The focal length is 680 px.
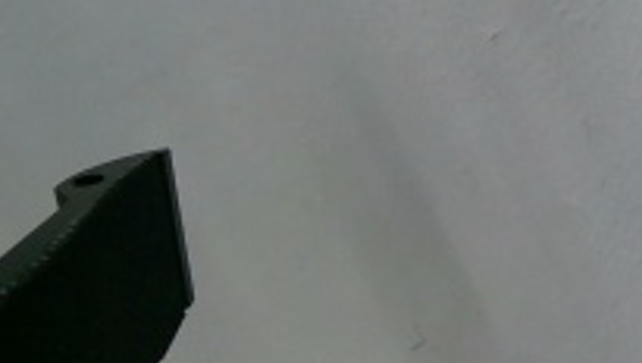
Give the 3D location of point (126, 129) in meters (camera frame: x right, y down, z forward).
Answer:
(-0.056, -0.015, 0.212)

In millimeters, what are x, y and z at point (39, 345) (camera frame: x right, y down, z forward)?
(-27, 16, 72)

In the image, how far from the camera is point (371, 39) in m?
0.207

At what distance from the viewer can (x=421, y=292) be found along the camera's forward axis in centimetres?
21.0

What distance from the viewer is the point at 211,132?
21.1 cm

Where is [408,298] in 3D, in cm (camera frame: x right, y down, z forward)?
(2.8, 3.6, 21.0)

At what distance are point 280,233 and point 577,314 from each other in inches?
3.82

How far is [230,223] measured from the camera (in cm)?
21.2

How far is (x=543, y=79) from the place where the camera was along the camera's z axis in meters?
0.205

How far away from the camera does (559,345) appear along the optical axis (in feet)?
0.685

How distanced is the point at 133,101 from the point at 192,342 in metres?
0.074

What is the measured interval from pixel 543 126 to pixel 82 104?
13.8 centimetres

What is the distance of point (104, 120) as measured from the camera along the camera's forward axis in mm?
212

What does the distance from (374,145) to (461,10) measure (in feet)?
0.162

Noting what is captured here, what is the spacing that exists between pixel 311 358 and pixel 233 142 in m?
0.070

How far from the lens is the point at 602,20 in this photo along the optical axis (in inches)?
7.97

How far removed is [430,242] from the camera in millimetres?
209

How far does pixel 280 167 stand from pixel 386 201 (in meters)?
0.034
